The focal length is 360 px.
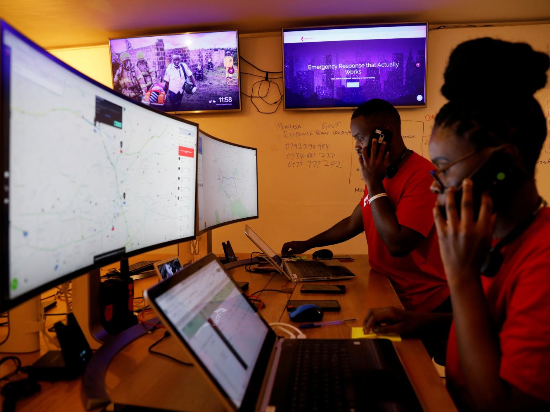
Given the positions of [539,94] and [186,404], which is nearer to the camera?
[186,404]

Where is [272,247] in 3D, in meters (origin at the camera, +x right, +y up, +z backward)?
(-0.02, -0.35, -3.03)

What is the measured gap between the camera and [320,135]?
2.91 meters

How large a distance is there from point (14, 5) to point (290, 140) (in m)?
2.12

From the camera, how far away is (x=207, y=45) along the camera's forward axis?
2.83 metres

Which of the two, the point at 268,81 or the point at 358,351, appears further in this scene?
the point at 268,81

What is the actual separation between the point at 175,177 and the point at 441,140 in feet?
2.30

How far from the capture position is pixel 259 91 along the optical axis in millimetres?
2956

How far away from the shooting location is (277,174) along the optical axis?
2975mm

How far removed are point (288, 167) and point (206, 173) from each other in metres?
1.61

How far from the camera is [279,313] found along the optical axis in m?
1.02

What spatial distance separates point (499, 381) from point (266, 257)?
1086mm

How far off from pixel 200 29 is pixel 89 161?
2578mm

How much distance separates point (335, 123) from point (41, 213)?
2578mm

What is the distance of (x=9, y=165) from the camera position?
0.48m

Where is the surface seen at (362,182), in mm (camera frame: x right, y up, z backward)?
(709, 188, -2893)

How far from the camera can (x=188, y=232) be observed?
1.14 meters

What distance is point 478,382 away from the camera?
0.58m

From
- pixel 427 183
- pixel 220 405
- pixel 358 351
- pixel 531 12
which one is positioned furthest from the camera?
pixel 531 12

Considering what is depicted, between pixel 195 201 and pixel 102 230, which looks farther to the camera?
pixel 195 201

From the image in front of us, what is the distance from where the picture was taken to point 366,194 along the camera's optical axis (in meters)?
1.82

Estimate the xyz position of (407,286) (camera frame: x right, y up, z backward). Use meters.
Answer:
(0.52, -0.32, -1.40)

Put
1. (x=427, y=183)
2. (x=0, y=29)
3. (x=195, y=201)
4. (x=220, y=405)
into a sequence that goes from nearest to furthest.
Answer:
(x=0, y=29)
(x=220, y=405)
(x=195, y=201)
(x=427, y=183)
